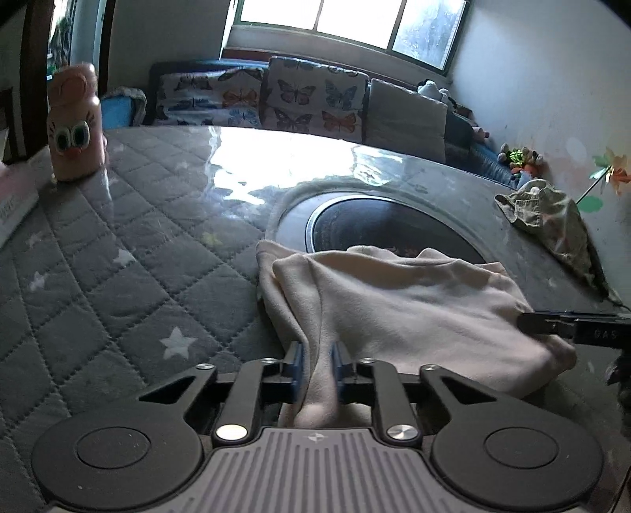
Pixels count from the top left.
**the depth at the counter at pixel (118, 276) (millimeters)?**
190 millimeters

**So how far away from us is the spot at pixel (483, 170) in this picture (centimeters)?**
177 centimeters

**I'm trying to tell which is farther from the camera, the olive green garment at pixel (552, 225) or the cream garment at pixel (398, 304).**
The olive green garment

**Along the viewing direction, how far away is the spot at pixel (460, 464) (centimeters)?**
5 centimeters

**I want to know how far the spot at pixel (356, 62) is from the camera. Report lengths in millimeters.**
2022 millimeters

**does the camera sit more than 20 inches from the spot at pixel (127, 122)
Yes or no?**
Yes

